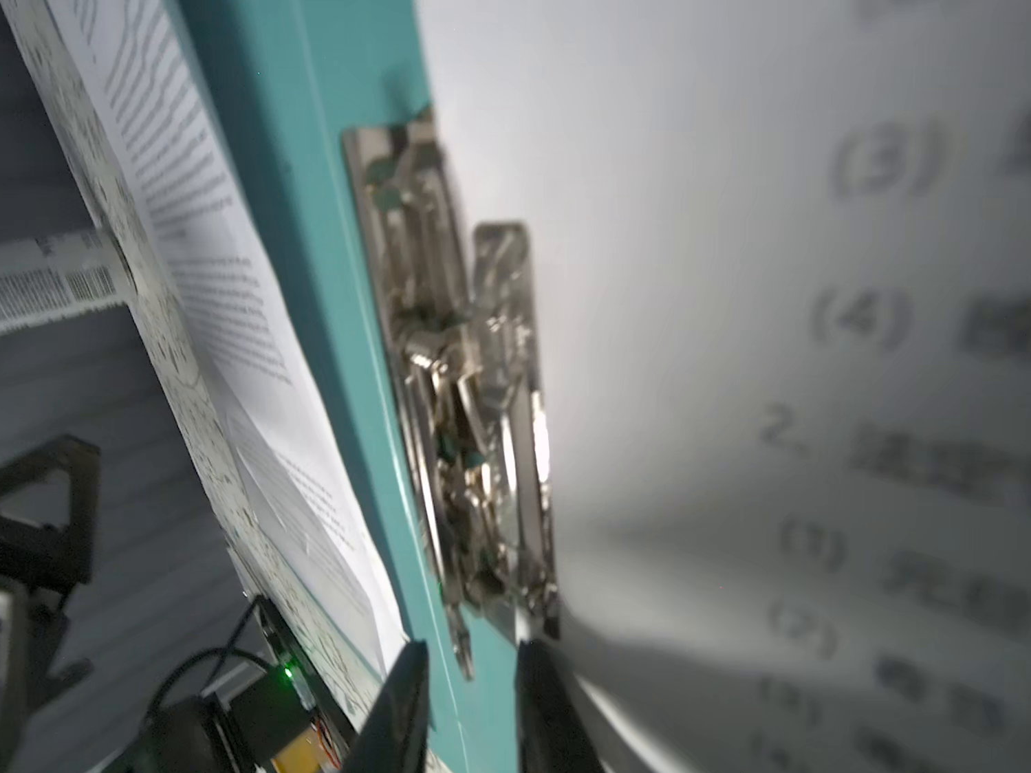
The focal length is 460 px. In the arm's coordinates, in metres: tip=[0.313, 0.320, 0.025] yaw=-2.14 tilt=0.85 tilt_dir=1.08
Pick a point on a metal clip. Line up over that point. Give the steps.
Metal clip: pixel (465, 399)
Spot straight below the gripper: (500, 637)
Gap right in the image ≈ -0.007 m
Gap up in the image ≈ 0.054 m
Image right, in the arm's axes = (cos(yaw), sin(yaw)) = (cos(-2.14), sin(-2.14)) = (-0.539, -0.842)
Image up, in the arm's axes = (-sin(yaw), cos(yaw)) = (0.842, -0.539)
Move = gap right × image right + gap up × image up = -0.007 × (-0.539, -0.842) + 0.054 × (0.842, -0.539) = (0.049, -0.023) m
New position = tip + move = (0.313, 0.320) + (0.049, -0.023) = (0.362, 0.297) m
Length of the move = √(0.049² + (-0.023)²) = 0.054 m
Lined up to begin with (within 0.02 m)? 0.054 ≥ 0.02, so no
